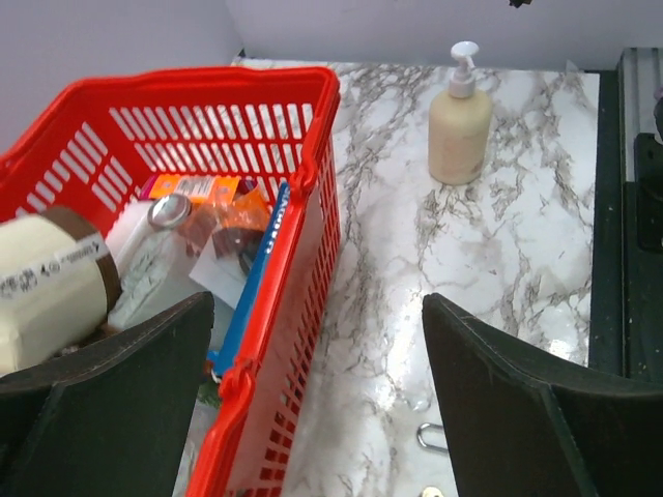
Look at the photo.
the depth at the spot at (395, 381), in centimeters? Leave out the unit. 44.8
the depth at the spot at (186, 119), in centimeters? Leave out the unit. 46.3
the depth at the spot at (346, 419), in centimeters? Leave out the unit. 43.5
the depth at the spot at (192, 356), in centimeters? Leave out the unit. 12.9
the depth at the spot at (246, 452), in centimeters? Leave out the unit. 27.7
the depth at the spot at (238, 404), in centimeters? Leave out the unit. 21.9
